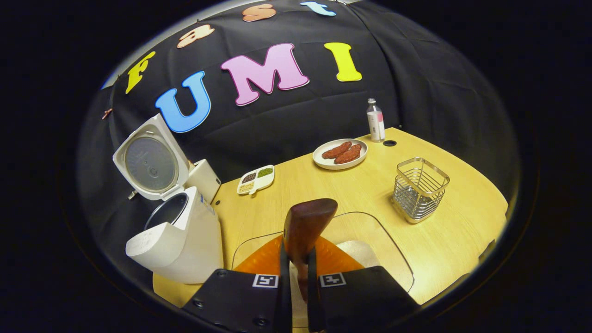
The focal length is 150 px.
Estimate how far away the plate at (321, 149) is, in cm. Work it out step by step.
Real size ≈ 21.1 cm
Edges: (312, 154), (366, 154)
Size in pixels = 366 − 312 = 54 px
Distance from the camera = focal length × real size ÷ size in pixels = 150 × 21.1 ÷ 54 = 58.6 cm
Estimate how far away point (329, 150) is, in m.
0.587
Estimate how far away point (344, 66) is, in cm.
57.2
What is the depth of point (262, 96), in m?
0.585
